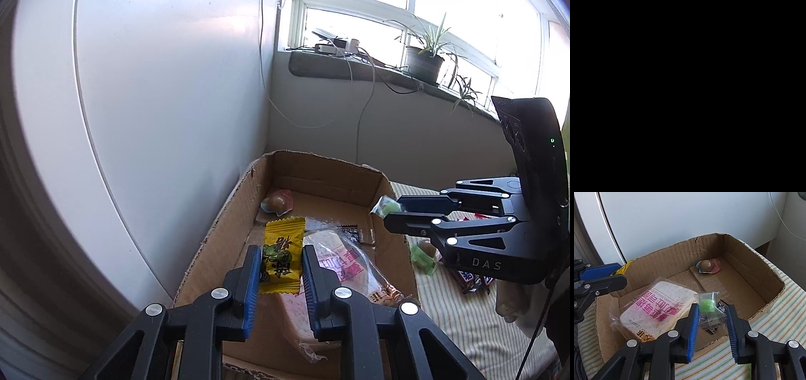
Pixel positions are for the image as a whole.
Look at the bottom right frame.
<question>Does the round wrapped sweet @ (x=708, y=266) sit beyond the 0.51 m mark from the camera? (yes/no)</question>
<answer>No</answer>
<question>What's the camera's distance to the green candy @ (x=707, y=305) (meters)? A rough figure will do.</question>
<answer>I'd estimate 0.11 m.</answer>
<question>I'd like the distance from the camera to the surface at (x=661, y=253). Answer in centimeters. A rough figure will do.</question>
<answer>23 cm, roughly.</answer>
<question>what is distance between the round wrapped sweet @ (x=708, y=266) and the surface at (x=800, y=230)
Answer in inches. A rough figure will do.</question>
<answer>Around 18 in, point to point.</answer>
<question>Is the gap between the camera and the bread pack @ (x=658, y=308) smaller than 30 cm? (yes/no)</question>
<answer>Yes</answer>
